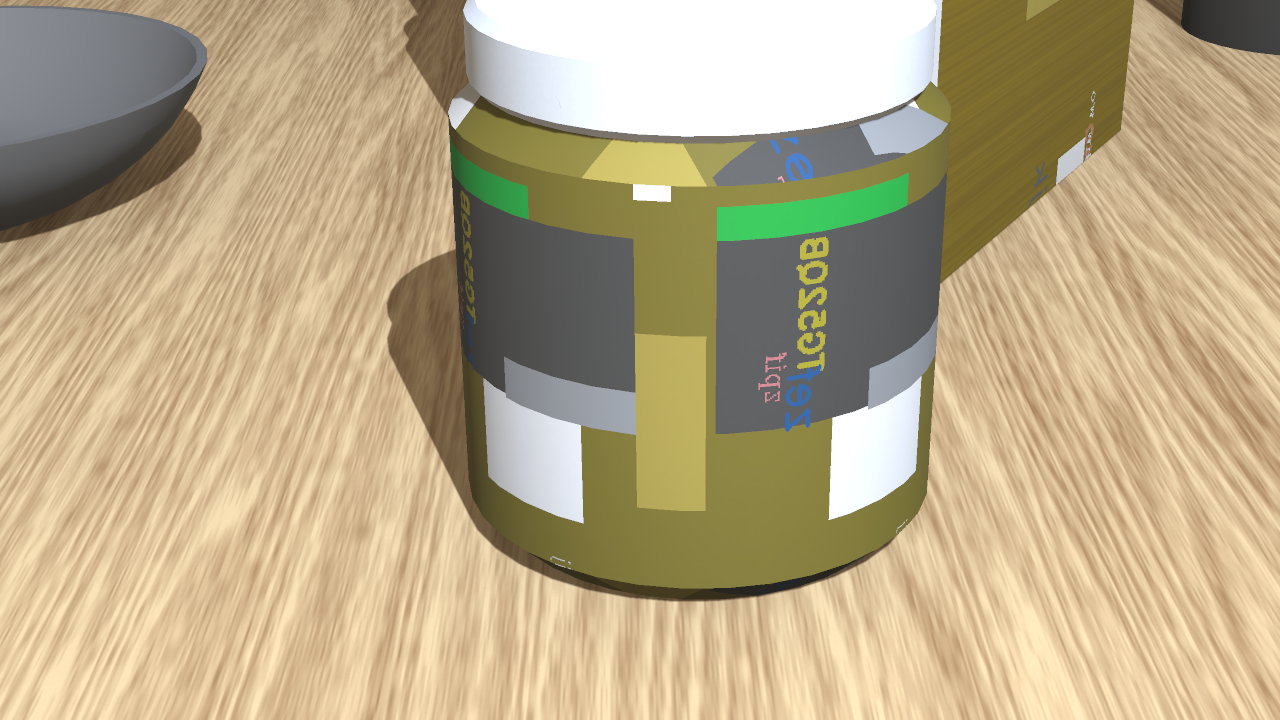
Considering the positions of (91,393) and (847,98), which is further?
(91,393)

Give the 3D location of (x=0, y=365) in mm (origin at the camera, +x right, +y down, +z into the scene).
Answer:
(-145, 1, 415)

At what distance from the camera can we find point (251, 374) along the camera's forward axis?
409 mm

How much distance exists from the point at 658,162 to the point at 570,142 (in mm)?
16

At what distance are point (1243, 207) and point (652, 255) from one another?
26.8 centimetres

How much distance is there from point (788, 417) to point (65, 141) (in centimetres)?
23.5

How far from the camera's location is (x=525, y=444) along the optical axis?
31.7 centimetres

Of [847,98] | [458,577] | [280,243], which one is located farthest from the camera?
[280,243]

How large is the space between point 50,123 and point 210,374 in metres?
0.183

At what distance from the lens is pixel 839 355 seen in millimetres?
303

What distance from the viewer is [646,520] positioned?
0.310m

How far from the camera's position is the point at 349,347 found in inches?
16.62

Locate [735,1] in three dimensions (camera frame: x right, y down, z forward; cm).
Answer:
(1.6, -6.1, 30.9)

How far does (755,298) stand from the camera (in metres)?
0.292

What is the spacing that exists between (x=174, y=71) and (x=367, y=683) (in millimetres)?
287

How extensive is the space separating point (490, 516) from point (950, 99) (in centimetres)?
16.6

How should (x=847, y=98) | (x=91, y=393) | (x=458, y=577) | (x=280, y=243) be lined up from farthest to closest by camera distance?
(x=280, y=243)
(x=91, y=393)
(x=458, y=577)
(x=847, y=98)

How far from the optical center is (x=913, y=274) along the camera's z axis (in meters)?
0.309

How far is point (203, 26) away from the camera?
0.692m

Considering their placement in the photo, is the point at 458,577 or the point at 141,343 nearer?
the point at 458,577

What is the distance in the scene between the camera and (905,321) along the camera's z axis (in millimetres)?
312

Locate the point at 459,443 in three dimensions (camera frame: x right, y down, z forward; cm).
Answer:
(-3.7, 1.7, 37.8)

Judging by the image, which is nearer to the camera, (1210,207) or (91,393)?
(91,393)
